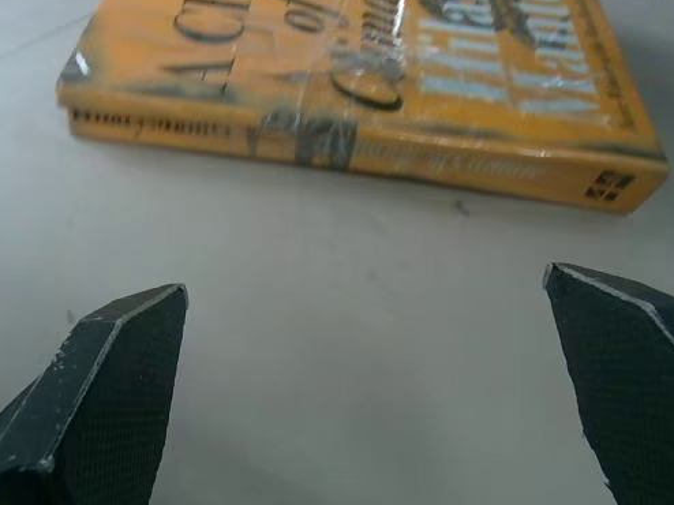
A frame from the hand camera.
Depth estimate for the spot at (142,113), please. In cm, please. Number only.
=> 18.2
How far off is the spot at (616,201) from whoever took this picture in cm? Number only.
=> 19.9
What's the camera's distance to the spot at (118,483) in cm? Number only.
=> 6.7
Now determine: the spot at (96,498) or the spot at (37,112), which is farther from the camera?
=> spot at (37,112)
What depth does the camera see the spot at (419,197) at in cm? Number only.
=> 19.8
